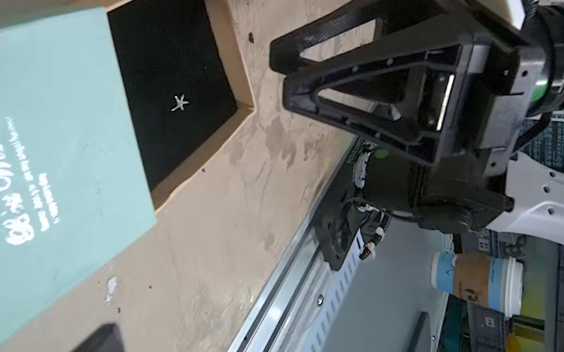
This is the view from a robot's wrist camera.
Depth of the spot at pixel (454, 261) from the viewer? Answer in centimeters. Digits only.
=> 75.4
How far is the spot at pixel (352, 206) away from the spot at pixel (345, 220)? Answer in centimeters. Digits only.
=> 1.7
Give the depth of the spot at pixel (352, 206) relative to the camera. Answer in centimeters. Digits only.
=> 43.4
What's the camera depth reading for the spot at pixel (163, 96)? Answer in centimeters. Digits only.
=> 21.4
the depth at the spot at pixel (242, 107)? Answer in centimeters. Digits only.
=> 25.8
